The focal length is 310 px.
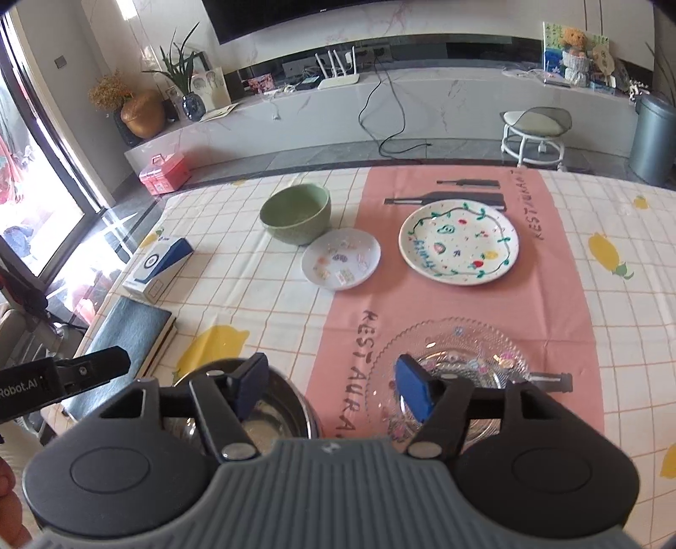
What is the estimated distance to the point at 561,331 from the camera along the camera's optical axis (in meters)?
0.259

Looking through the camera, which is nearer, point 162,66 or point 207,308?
point 207,308

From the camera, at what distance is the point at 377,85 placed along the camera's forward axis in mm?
1201

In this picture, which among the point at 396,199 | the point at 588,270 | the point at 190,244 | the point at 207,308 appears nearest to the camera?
the point at 588,270

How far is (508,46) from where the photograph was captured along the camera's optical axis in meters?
1.037

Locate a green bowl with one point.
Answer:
[295,217]

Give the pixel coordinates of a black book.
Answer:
(126,333)

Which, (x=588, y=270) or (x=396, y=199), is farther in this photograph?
(x=396, y=199)

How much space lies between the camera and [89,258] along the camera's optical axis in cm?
176.9

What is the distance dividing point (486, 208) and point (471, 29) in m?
1.363

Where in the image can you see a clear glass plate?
(460, 359)

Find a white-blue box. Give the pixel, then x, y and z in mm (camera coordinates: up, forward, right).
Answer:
(158, 265), at (30, 443, -273)

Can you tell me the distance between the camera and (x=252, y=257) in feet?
1.457

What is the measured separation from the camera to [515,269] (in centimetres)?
32.0

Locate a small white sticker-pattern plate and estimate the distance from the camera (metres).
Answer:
(340, 259), 0.394 metres

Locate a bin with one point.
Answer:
(652, 135)

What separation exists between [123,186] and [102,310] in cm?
214.3

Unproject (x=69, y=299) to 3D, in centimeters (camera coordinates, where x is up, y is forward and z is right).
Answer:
(-10.2, 163.9, -183.4)

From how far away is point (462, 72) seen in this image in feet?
3.693

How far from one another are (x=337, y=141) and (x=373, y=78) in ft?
1.236

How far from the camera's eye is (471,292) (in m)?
0.318

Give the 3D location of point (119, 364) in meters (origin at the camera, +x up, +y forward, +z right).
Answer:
(-0.043, 0.139, -0.115)

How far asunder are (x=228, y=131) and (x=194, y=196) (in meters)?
1.168
